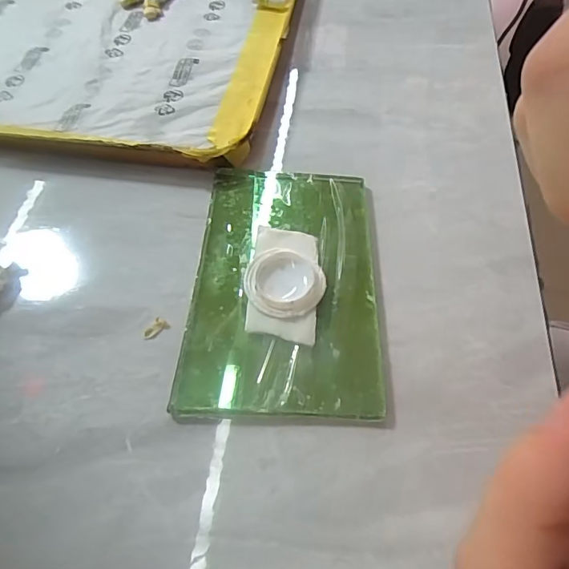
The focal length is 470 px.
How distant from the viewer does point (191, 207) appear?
198 mm

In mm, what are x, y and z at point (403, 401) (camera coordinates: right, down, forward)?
(39, 39, 154)

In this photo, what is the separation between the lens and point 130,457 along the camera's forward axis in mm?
146

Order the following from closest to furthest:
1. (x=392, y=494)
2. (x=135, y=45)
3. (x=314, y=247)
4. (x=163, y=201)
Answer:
(x=392, y=494)
(x=314, y=247)
(x=163, y=201)
(x=135, y=45)

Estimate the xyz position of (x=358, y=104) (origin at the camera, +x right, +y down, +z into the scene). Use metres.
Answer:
(0.036, -0.088, 0.230)

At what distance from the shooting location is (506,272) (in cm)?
17.9

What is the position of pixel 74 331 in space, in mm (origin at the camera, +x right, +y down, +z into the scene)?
(-75, 17, 169)

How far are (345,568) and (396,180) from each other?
0.486 feet

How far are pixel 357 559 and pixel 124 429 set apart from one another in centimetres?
8.0

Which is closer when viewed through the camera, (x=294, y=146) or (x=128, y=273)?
(x=128, y=273)

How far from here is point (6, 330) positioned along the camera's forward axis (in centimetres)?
17.0

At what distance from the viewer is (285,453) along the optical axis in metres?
0.146

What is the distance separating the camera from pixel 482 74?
0.238 m

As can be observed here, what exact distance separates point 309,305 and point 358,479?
5.8cm

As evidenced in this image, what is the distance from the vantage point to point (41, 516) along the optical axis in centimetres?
13.7

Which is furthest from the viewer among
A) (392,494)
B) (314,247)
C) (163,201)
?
(163,201)

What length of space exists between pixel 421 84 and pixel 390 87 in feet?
0.054

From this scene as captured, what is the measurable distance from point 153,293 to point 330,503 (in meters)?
0.096

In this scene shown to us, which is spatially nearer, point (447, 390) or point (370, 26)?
point (447, 390)

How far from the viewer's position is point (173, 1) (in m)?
0.280

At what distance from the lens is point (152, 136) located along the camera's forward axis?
21.7 centimetres

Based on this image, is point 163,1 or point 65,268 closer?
point 65,268

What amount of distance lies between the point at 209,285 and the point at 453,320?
0.293 feet
